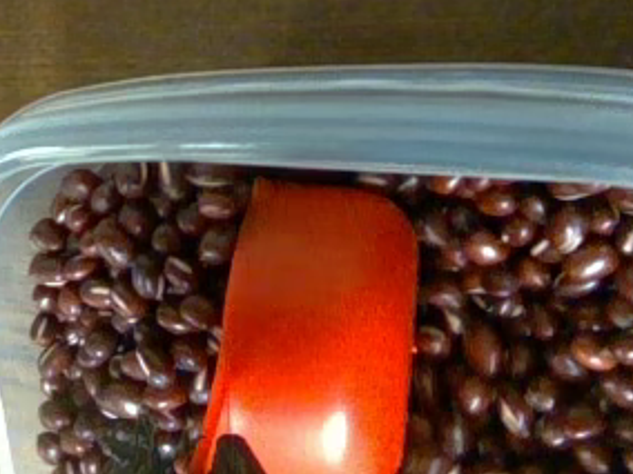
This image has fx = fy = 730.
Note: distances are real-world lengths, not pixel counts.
the point at (515, 63) → the point at (88, 299) length: 0.097 meters
depth reading for the point at (268, 274): 0.111 meters
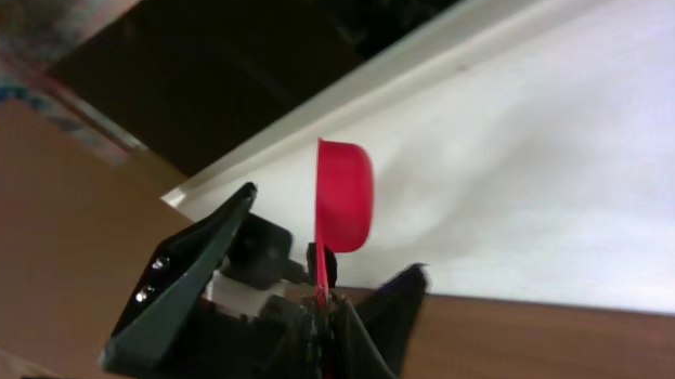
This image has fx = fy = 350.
the point at (106, 246) → the point at (18, 326) length: 0.194 meters
depth reading for the point at (133, 206): 0.811 meters
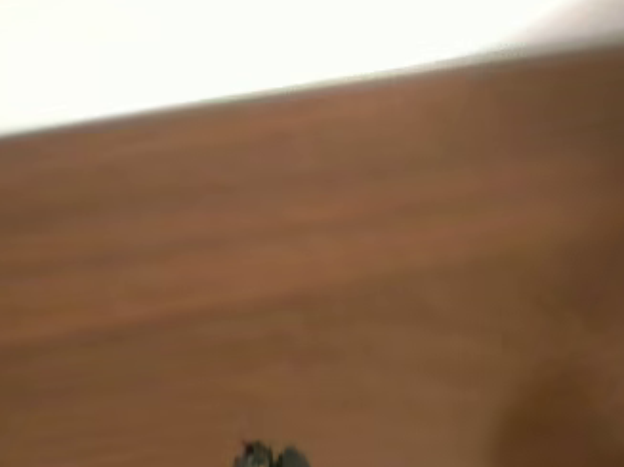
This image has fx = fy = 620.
the point at (556, 20) → the point at (479, 63) length: 0.057 meters
depth reading for the point at (575, 204): 0.423 meters
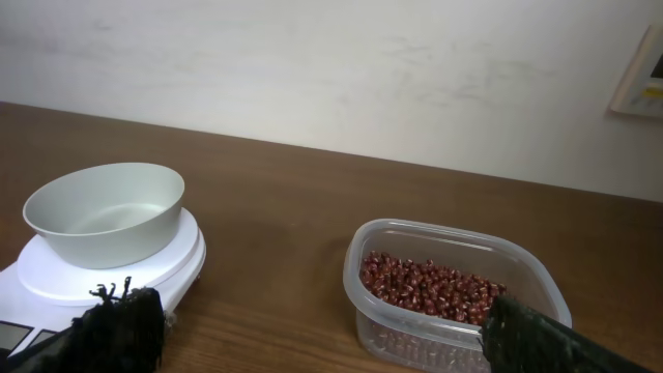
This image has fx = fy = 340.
the point at (173, 196) → the point at (132, 63) length: 0.450 meters
depth reading for the point at (366, 78): 0.565 meters
